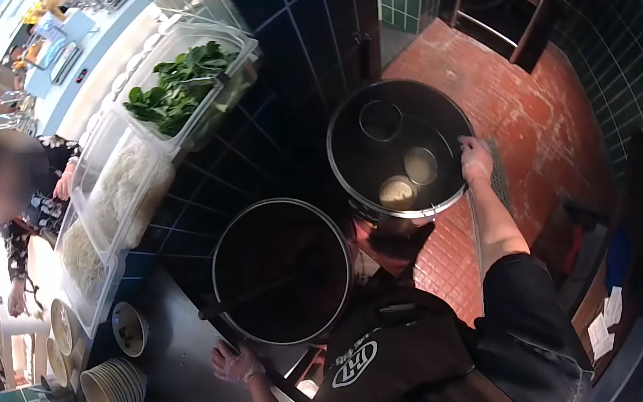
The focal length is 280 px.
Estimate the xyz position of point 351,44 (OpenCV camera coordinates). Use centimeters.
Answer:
(8.5, -46.6, 71.9)

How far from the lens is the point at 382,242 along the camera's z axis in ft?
3.636

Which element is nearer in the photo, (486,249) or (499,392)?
(499,392)

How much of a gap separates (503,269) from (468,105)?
1472 mm

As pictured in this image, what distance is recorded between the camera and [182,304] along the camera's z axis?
65.7cm

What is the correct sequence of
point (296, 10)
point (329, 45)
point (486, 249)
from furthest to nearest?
1. point (329, 45)
2. point (296, 10)
3. point (486, 249)

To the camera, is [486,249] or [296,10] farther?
[296,10]

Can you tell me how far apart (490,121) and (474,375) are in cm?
160.8

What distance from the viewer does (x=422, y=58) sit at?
1.568 m

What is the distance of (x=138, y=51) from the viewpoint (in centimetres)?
172.5

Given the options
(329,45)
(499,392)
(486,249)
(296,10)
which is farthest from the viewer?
(329,45)

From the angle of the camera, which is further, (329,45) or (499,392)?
(329,45)

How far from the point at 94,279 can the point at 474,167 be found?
911mm

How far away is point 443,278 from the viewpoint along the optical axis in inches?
49.09

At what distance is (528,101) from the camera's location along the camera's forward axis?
1.356m

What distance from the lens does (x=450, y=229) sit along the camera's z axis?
51.76 inches

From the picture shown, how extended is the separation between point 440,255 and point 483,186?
0.879m

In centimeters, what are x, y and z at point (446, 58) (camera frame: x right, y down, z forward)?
(80.5, -96.8, 152.0)

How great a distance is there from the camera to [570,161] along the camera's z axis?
124.1 centimetres

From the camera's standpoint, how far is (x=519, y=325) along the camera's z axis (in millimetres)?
197

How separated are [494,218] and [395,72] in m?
1.343

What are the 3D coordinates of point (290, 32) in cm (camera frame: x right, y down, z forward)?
(-7.1, -38.5, 53.8)

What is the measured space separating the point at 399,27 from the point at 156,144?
175.2cm
